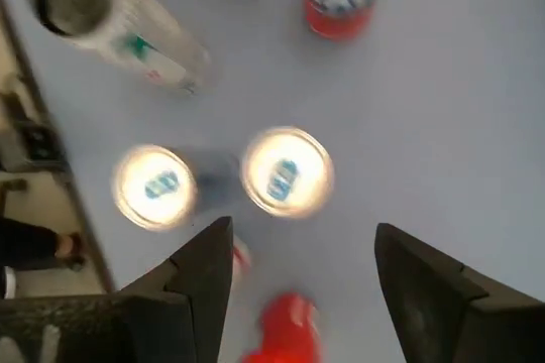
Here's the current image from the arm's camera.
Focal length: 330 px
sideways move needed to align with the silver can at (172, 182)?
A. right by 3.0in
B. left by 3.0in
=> B.
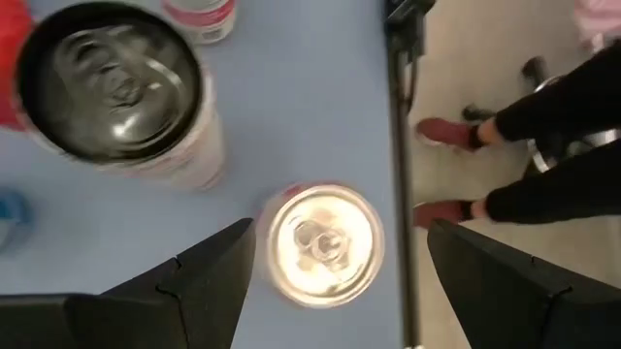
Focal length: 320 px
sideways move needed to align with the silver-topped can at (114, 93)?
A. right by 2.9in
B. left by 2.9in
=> B.
